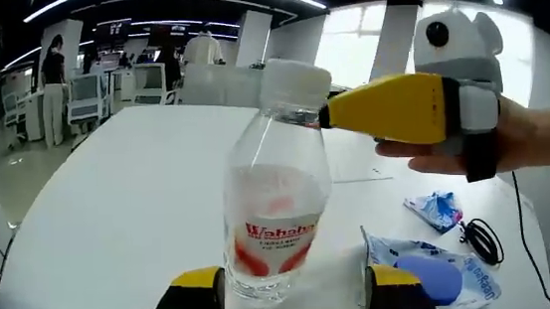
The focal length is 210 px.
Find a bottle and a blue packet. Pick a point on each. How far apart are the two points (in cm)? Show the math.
Bottle: at (276, 174), depth ~ 9.0 cm
Blue packet: at (443, 214), depth ~ 34.4 cm
Difference in the image plane ~ 31.6 cm
Depth difference = 34.4 - 9.0 = 25.4 cm
Straight-line distance = sqrt(difference in the image plane**2 + depth difference**2) = sqrt(31.6**2 + 25.4**2) = 40.5 cm
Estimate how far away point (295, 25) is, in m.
4.725
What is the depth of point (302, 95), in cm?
8.2
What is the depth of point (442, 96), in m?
0.075
